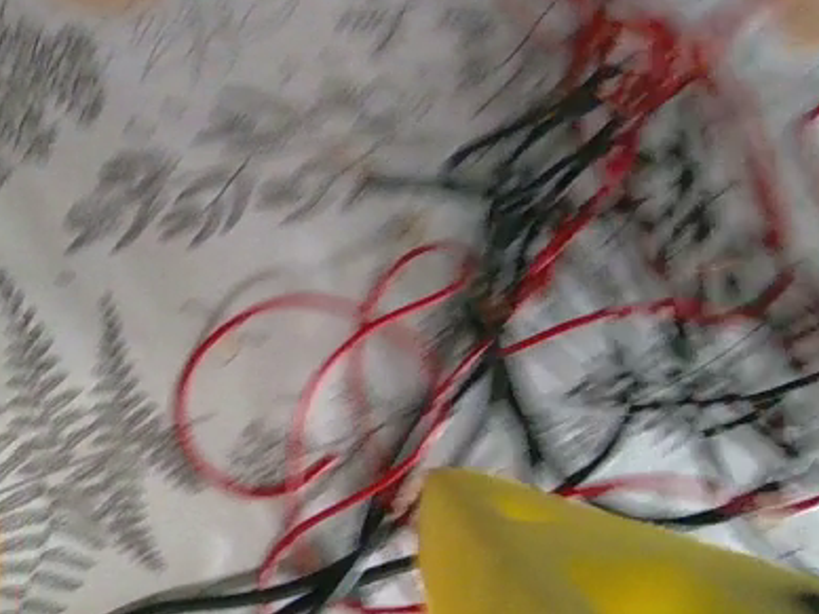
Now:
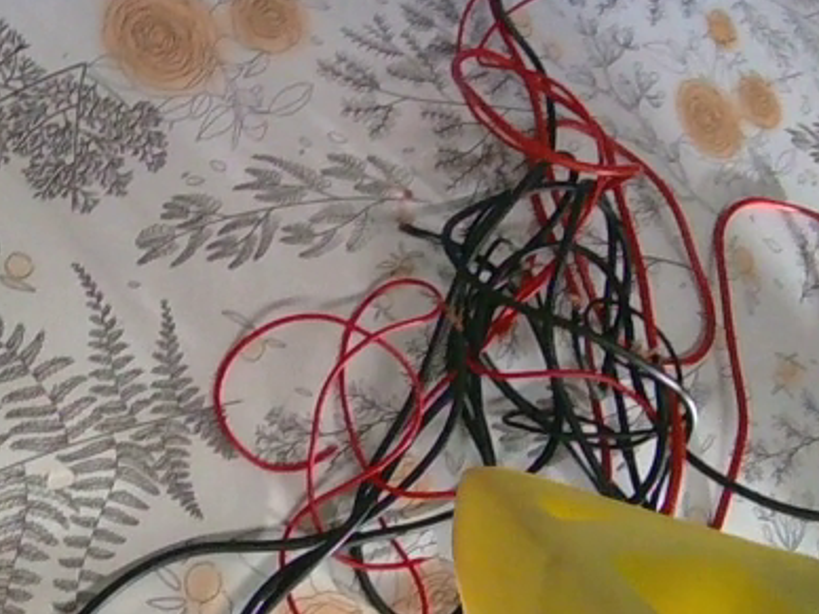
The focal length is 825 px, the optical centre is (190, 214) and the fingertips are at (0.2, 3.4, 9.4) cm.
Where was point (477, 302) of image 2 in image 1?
[511, 266]
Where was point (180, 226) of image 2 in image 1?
[125, 195]
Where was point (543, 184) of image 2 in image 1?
[589, 103]
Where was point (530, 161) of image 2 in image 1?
[576, 72]
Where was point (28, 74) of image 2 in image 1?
out of view
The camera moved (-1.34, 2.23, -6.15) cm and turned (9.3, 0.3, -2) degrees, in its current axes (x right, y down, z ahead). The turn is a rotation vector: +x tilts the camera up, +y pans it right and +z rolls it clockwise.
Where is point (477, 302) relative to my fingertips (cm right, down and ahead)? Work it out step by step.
In image 1: (511, 266)
Lens distortion: small
With the camera's turn undone = (511, 266) rotated by (-9.3, -0.3, 2) degrees = (510, 414)
Disparity in y = 414 − 302 = 112 px
Pixels from centre = 414 − 214 = 200 px
Depth = (focal length × move down − pixels from centre × move ahead) / disparity = (825 × 2.23 − 200 × (-6.15)) / 112 = (1839.75 − (-1230)) / 112 = 3069.75 / 112 = 27.4 cm
Right of the camera = (x − centre x) × depth / focal length = (477 − 190) × 27.4 / 825 = 9.5 cm
Down from the camera = (y − centre y) × depth / focal length = (302 − 214) × 27.4 / 825 = 2.9 cm
From the fingertips = (right, down, depth) − fingertips = (9.5, 2.9, 27.4) − (0.2, 3.4, 9.4) = (9.3, -0.5, 18.0) cm
If I closed now, would that point be between the fingertips? no
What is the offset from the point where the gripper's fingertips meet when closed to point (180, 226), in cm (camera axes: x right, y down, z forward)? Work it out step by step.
In image 1: (125, 195)
Lens distortion: small
With the camera's turn undone = (125, 195) rotated by (-9.3, -0.3, 2) degrees = (118, 327)
Disparity in y = 327 − 226 = 101 px
Pixels from centre = 327 − 214 = 113 px
Depth = (focal length × move down − pixels from centre × move ahead) / disparity = (825 × 2.23 − 113 × (-6.15)) / 101 = (1839.75 − (-694.95)) / 101 = 2534.7 / 101 = 25.1 cm
Right of the camera = (x − centre x) × depth / focal length = (180 − 190) × 25.1 / 825 = -0.3 cm
Down from the camera = (y − centre y) × depth / focal length = (226 − 214) × 25.1 / 825 = 0.4 cm
From the fingertips = (right, down, depth) − fingertips = (-0.3, 0.4, 25.1) − (0.2, 3.4, 9.4) = (-0.5, -3.0, 15.7) cm
If I closed now, would that point be between the fingertips? no
